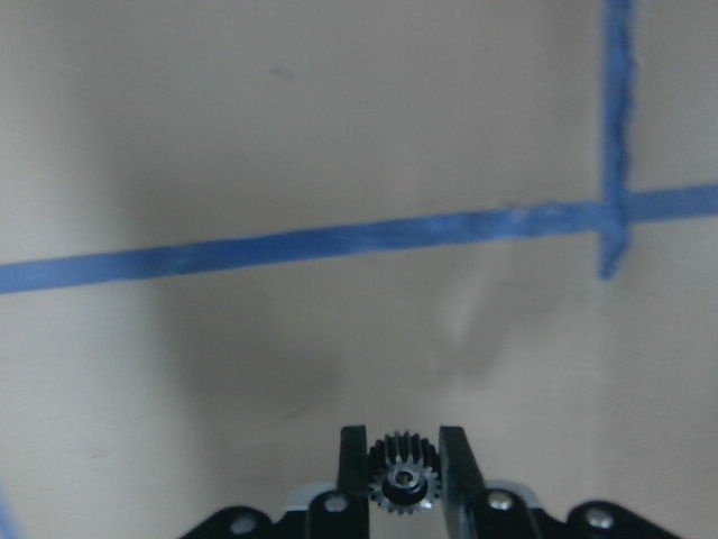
[request] Compute the norm of the vector from the surface at (539, 144) to the surface at (58, 303).
[reply] 16 cm
[request] Camera distance of the surface at (577, 463)?
[reply] 20 cm
[request] Report the depth value at the surface at (546, 485).
[reply] 20 cm
